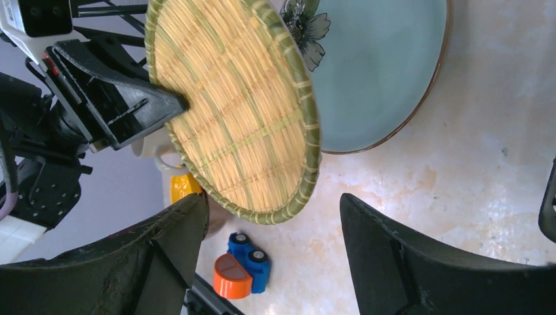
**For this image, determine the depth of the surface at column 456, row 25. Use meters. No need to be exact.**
About 0.21 m.

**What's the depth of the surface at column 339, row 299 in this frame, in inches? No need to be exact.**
I'd estimate 13 in.

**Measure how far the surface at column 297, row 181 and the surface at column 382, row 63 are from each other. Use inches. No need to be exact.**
roughly 6 in

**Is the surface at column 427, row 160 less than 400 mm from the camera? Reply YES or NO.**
YES.

